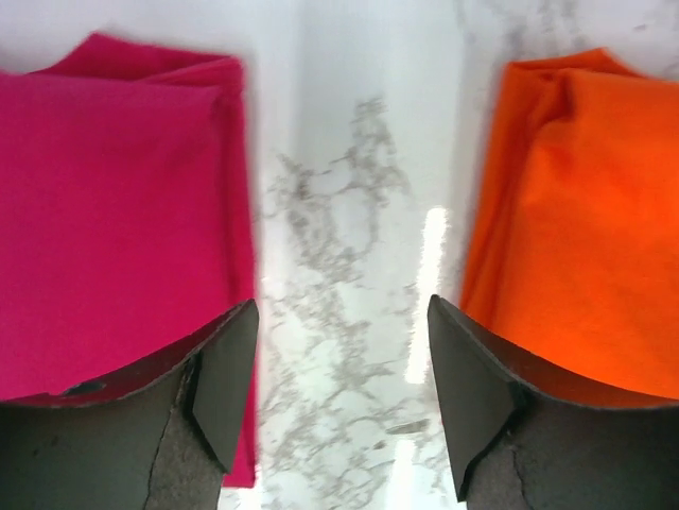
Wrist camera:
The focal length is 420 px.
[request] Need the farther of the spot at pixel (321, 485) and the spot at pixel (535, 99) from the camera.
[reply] the spot at pixel (321, 485)
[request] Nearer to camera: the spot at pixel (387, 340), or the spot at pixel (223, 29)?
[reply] the spot at pixel (223, 29)
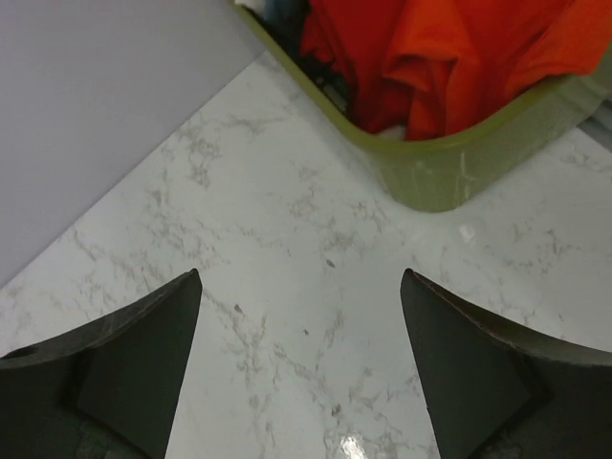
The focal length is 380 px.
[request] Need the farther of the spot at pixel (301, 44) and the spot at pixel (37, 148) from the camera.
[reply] the spot at pixel (37, 148)
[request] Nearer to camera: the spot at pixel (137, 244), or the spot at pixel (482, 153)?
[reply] the spot at pixel (482, 153)
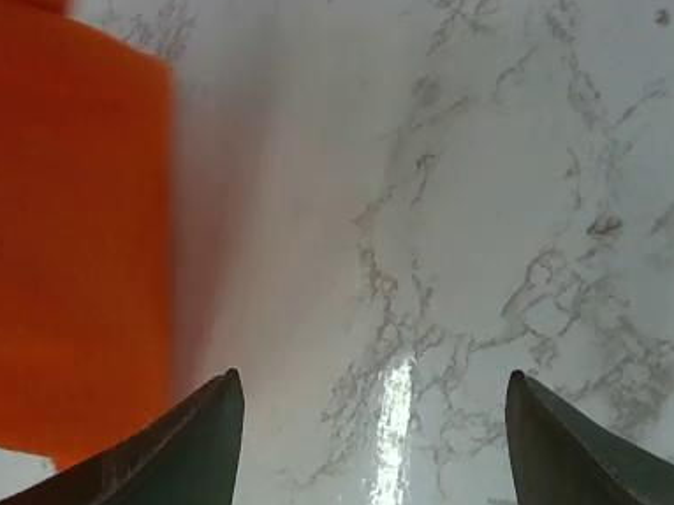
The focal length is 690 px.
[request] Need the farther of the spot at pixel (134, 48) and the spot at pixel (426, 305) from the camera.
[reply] the spot at pixel (134, 48)
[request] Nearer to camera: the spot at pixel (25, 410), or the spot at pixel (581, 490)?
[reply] the spot at pixel (581, 490)
